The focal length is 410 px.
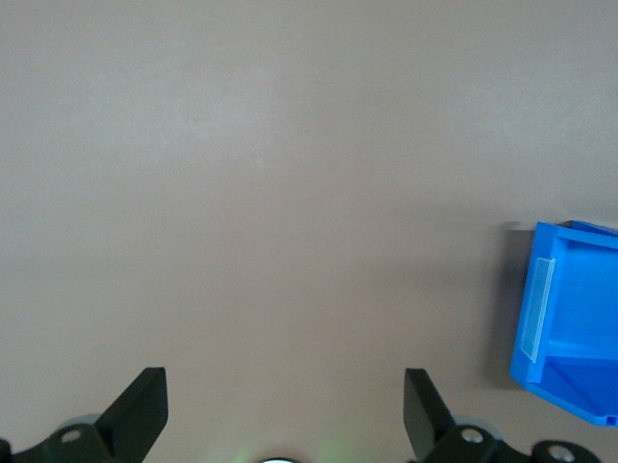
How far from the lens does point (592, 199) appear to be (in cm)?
59.2

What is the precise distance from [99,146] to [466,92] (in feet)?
1.810

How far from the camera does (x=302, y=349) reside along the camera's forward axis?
2.167ft

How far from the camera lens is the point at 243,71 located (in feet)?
1.933

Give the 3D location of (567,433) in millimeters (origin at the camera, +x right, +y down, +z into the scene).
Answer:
(434, 340, 661)

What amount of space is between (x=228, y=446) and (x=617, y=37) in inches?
34.24

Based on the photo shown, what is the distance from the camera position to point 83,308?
671mm

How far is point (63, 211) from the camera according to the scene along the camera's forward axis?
0.644m

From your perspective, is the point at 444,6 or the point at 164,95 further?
the point at 164,95

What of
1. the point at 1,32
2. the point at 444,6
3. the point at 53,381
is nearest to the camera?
the point at 444,6

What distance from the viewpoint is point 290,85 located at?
0.589 m

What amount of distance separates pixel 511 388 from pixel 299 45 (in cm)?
63.3

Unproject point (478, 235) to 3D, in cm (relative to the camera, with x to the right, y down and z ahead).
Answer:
(25.8, 0.7, 61.1)

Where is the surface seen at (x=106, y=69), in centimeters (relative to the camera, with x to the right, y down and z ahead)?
(-29.9, -24.0, 60.0)

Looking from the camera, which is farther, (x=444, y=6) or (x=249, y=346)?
(x=249, y=346)

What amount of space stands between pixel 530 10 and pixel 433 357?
20.73 inches

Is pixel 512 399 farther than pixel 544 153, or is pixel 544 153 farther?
pixel 512 399

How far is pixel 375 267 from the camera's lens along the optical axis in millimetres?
629

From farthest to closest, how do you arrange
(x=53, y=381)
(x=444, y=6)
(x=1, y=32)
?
(x=53, y=381) → (x=1, y=32) → (x=444, y=6)

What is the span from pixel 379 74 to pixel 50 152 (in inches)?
20.27

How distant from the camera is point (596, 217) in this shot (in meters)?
0.596

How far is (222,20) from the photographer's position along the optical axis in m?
0.578

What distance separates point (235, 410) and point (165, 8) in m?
0.641
